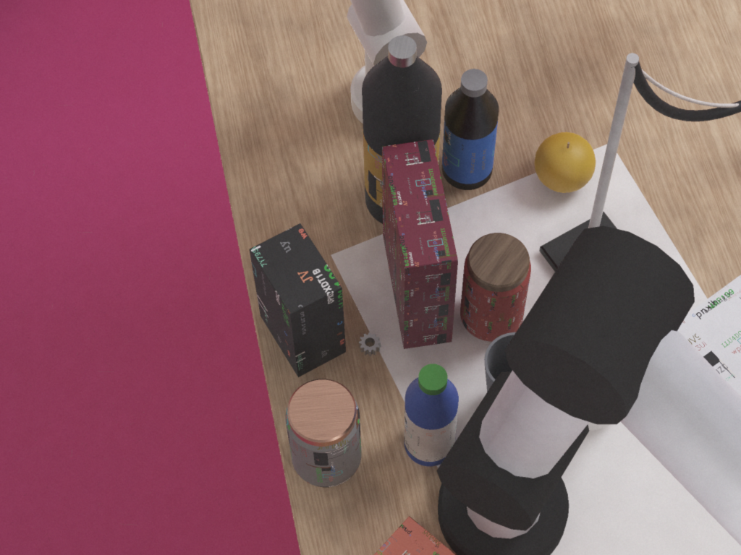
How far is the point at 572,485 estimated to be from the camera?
1.761 metres

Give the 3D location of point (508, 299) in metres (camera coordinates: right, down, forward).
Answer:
(0.152, 0.024, 1.745)

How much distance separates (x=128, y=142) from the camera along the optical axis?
9.952ft

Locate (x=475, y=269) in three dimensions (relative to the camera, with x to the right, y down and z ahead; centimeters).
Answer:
(11.5, -0.9, 173.1)

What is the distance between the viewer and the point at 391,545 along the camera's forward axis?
1.630m

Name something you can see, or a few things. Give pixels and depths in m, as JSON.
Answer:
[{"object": "box", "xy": [299, 299], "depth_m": 1.687}, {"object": "jar", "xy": [324, 433], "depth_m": 1.650}]

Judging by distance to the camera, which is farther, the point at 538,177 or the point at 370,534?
the point at 538,177

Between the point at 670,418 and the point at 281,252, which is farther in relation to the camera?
the point at 281,252

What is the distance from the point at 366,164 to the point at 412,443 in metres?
0.335

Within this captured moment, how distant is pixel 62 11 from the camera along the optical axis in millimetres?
3180

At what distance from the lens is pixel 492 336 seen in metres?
1.826

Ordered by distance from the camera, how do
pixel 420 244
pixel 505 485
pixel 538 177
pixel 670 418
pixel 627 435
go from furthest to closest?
pixel 538 177
pixel 627 435
pixel 420 244
pixel 505 485
pixel 670 418

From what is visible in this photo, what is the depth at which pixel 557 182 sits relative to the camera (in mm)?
1893

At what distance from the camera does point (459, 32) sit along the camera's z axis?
6.727 ft

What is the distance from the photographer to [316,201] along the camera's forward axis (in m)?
1.936

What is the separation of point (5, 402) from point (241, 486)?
45.0 centimetres

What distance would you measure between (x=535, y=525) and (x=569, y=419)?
37.9cm

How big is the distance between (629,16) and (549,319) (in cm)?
94.3
